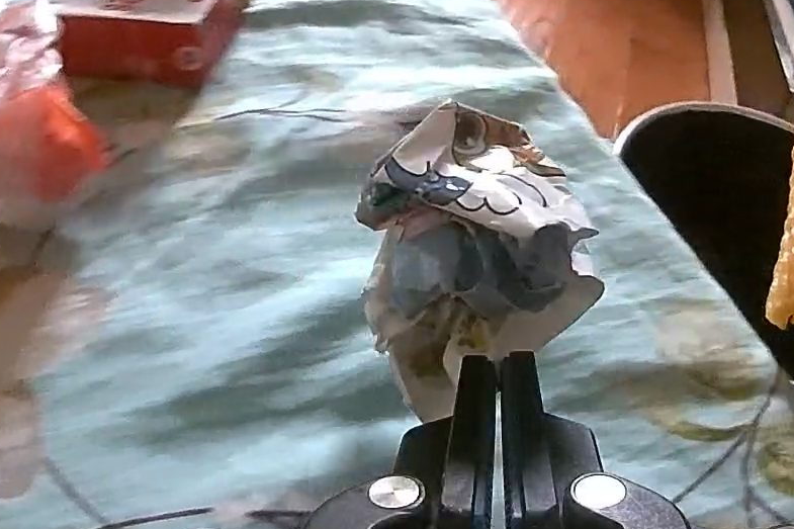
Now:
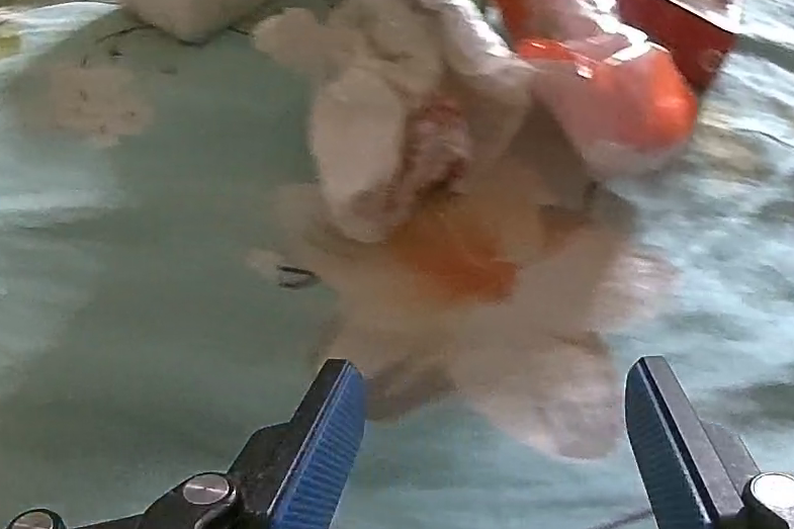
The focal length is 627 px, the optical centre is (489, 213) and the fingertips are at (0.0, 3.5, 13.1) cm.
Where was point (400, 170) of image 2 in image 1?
out of view
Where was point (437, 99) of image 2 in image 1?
out of view
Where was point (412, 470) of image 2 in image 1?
out of view
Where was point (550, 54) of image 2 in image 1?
out of view
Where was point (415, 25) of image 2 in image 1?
out of view
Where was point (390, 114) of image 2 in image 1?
out of view
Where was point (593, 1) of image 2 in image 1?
[6, 65]
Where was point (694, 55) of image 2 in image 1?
[169, 60]
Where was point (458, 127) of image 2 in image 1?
out of view
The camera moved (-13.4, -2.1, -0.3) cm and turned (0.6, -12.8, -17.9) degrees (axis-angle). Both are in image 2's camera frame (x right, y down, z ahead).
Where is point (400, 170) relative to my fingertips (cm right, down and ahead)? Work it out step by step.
Match in image 1: out of view, so can't triangulate
Estimated depth ~ 15.5 cm
Right of the camera = (x - centre x) * depth / focal length = (400 - 489) * 15.5 / 627 = -2.2 cm
Down from the camera = (y - centre y) * depth / focal length = (170 - 213) * 15.5 / 627 = -1.1 cm
From the fingertips = (right, down, depth) - fingertips = (-2.2, -1.1, 15.5) - (0.0, 3.5, 13.1) = (-2.2, -4.6, 2.4) cm
If I closed now, would that point be between the fingertips? no
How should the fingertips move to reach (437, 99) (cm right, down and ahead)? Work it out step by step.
Match in image 1: out of view, so can't triangulate
Estimated depth ~ 16.0 cm
Right of the camera = (x - centre x) * depth / focal length = (437 - 489) * 16.0 / 627 = -1.3 cm
Down from the camera = (y - centre y) * depth / focal length = (99 - 213) * 16.0 / 627 = -2.9 cm
From the fingertips = (right, down, depth) - fingertips = (-1.3, -2.9, 16.0) - (0.0, 3.5, 13.1) = (-1.3, -6.4, 2.9) cm
If I closed now, would that point be between the fingertips? no
